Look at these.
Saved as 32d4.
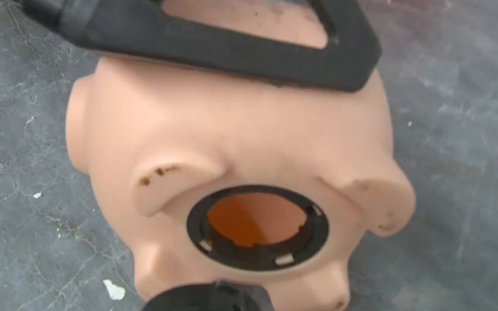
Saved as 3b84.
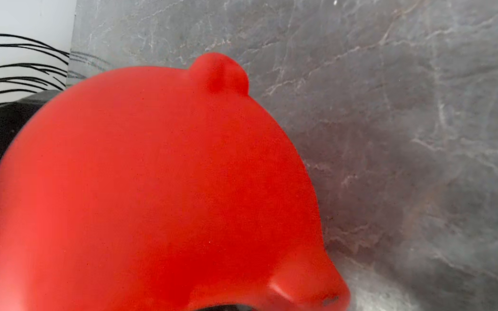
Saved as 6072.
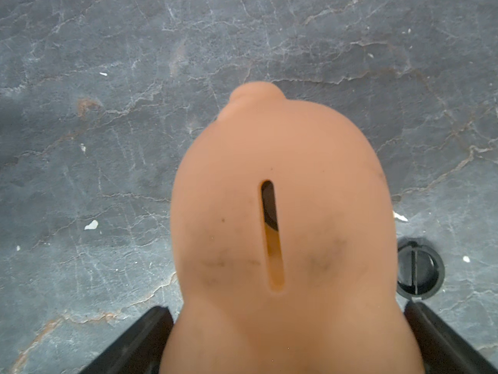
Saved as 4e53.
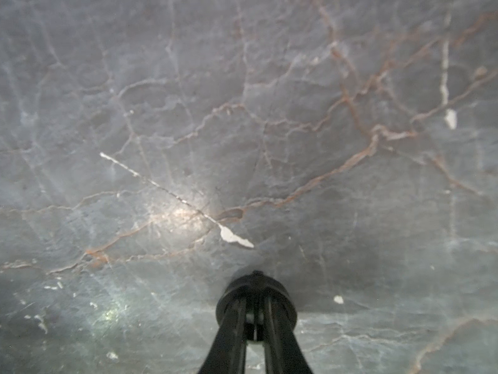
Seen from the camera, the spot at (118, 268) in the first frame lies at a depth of 0.18 m.
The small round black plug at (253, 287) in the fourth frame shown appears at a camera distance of 0.09 m.
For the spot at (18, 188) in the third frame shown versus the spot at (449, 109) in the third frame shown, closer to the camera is the spot at (449, 109) in the third frame shown.
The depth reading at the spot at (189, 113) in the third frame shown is 0.19 m.
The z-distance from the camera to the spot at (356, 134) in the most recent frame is 0.07 m.
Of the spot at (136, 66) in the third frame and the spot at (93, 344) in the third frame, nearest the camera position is the spot at (136, 66) in the third frame.
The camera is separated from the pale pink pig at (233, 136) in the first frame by 0.10 m.
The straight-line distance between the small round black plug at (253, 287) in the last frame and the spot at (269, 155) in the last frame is 0.05 m.
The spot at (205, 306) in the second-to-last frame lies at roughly 0.08 m from the camera.
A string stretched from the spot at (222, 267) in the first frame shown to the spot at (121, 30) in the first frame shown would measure 0.08 m.
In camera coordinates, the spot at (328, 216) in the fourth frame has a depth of 0.08 m.
